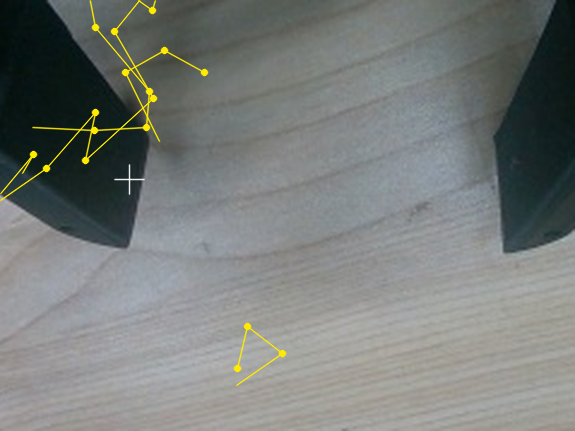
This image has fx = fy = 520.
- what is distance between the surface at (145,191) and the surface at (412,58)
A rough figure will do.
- They're about 62 mm apart.
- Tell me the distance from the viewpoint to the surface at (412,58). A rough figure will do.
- Roughly 96 mm from the viewpoint.
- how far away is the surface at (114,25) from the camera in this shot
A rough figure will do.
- 102 mm or so.
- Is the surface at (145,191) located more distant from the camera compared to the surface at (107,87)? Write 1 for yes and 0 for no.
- 1
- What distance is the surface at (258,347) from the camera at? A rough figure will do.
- I'd estimate 131 mm.
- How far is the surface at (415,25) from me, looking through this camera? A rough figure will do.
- It's 93 mm away.
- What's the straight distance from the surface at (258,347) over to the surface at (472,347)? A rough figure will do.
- Roughly 53 mm in a straight line.
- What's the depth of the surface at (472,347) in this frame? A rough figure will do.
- I'd estimate 122 mm.
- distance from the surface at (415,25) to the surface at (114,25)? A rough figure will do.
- That's roughly 55 mm.
